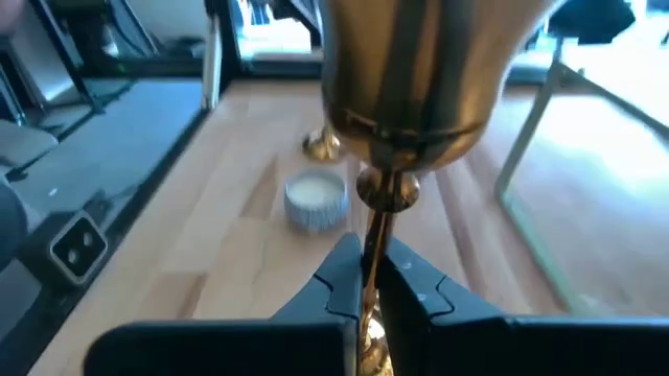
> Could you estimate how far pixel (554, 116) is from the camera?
approximately 521 mm
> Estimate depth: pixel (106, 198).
approximately 355 mm
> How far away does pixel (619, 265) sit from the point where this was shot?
approximately 301 mm
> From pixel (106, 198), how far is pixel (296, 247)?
approximately 216 mm
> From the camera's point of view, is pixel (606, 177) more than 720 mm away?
no
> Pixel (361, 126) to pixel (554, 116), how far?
approximately 566 mm
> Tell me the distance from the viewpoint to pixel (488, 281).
approximately 287 mm
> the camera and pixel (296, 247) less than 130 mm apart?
no
